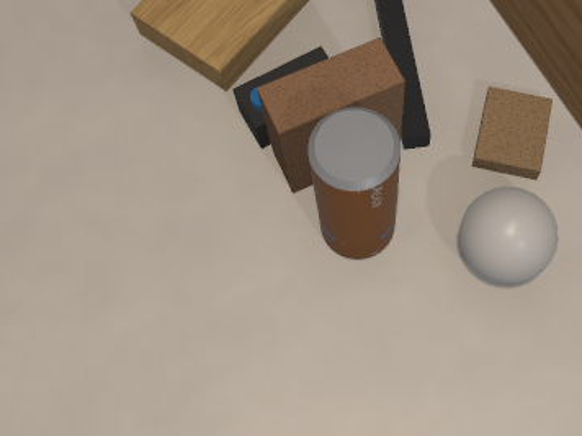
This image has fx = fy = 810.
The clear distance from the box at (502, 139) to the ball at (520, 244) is 2.9 centimetres.
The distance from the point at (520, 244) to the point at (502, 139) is 10.4 centimetres.
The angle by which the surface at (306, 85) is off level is 0°.
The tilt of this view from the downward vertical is 21°.
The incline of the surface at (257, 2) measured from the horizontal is 0°.
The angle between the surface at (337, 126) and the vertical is 89°.
